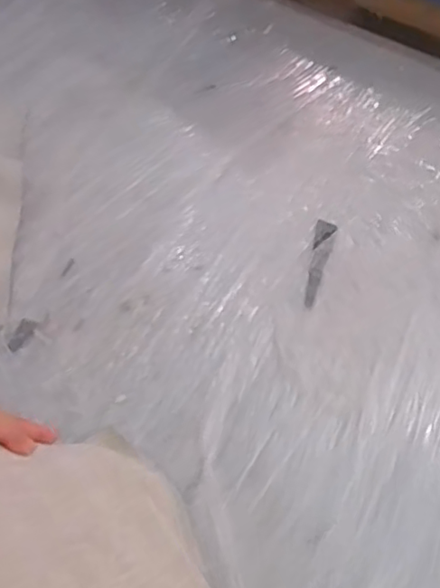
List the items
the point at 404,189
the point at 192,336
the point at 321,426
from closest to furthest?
1. the point at 321,426
2. the point at 192,336
3. the point at 404,189

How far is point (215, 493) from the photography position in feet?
2.400

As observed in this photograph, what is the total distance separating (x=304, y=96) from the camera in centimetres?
106.2

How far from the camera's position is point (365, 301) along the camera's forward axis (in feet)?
2.744

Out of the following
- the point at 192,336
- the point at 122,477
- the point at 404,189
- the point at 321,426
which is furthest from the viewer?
the point at 404,189

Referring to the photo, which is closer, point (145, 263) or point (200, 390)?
point (200, 390)

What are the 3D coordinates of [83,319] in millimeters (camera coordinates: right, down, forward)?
(-188, 37, 862)

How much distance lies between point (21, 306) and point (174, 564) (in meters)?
0.445

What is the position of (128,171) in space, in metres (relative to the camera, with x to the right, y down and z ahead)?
(-0.146, -0.201, 1.002)

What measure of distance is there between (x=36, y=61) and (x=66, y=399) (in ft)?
2.191

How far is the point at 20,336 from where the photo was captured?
2.786 feet

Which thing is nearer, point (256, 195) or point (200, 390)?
point (200, 390)

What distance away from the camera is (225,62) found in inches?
43.87

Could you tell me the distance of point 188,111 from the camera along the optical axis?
106.4 centimetres

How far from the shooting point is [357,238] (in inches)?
35.09

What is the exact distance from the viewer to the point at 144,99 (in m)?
1.072

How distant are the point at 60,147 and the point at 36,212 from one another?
0.453ft

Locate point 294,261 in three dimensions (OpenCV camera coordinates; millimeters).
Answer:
(116, -48, 878)

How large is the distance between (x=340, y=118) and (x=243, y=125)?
0.173 metres

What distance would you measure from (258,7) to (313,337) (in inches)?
29.17

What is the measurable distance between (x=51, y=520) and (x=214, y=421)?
0.986 ft

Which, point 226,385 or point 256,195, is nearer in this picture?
point 226,385

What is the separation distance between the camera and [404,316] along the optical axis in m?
0.822
